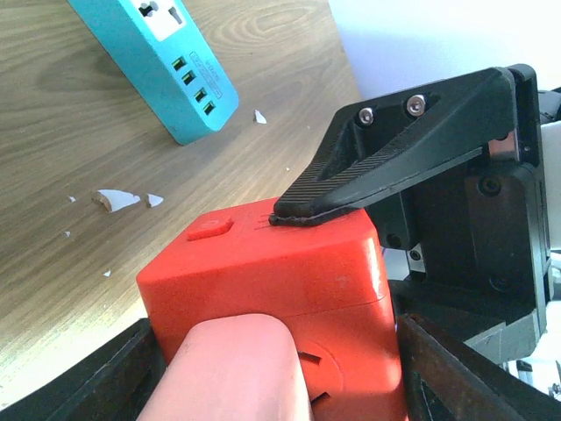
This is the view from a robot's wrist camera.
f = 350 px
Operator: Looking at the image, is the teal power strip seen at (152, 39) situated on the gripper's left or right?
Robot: I'm going with left.
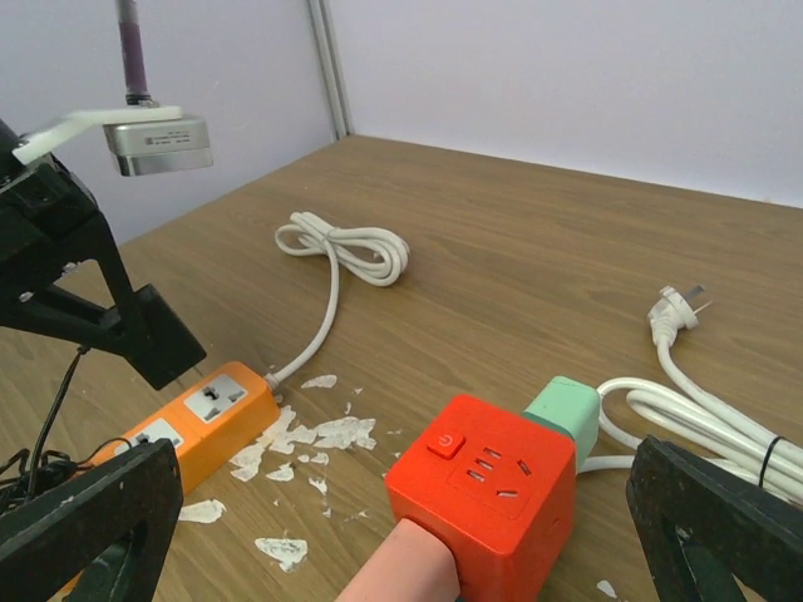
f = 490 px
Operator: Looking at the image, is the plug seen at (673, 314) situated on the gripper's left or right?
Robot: I'm going with right.
